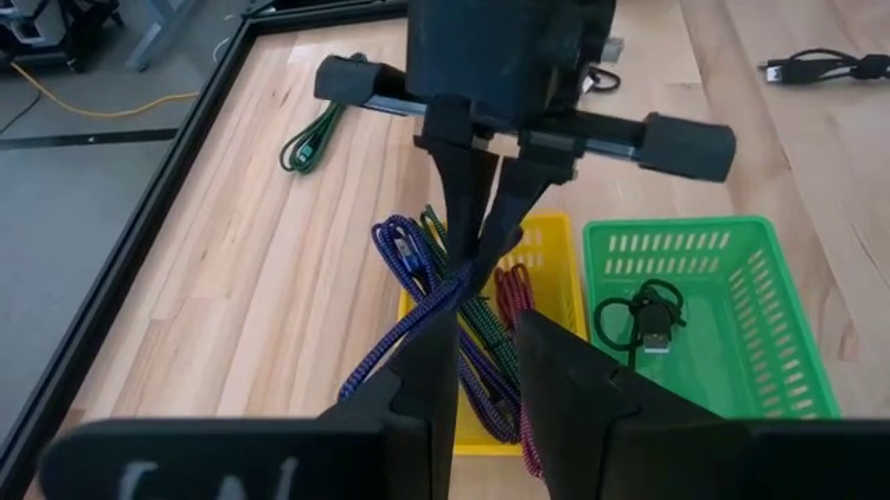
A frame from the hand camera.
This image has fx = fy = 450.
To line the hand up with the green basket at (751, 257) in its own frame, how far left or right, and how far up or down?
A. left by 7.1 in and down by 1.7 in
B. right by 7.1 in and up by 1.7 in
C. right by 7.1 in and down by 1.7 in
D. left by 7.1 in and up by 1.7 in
C. right by 7.1 in and down by 1.7 in
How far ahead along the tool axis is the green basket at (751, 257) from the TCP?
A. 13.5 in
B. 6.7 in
B. 6.7 in
